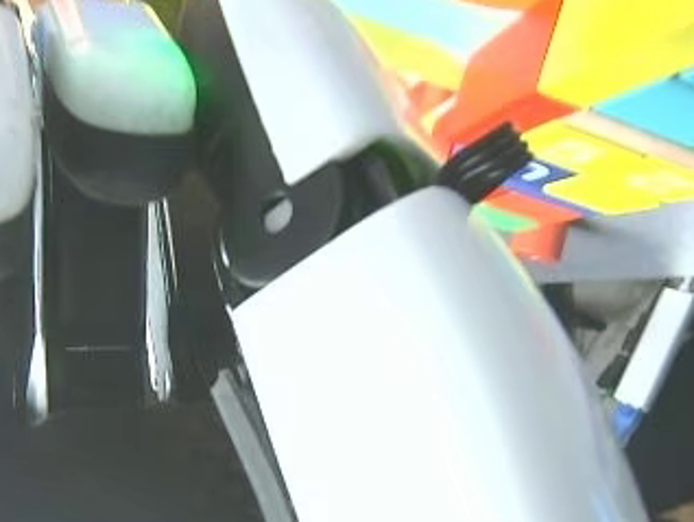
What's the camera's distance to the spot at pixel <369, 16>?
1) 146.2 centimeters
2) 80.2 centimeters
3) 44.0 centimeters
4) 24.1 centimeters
4)
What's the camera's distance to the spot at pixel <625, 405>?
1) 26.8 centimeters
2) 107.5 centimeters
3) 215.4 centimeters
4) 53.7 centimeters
4)
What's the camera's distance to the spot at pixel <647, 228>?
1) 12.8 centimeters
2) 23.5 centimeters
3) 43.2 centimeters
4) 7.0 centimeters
3)
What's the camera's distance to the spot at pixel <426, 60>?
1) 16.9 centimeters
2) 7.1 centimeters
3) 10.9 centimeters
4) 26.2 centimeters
4)
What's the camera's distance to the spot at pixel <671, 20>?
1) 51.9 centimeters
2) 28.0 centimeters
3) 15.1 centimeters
3)
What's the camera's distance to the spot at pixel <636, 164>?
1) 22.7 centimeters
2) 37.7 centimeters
1)
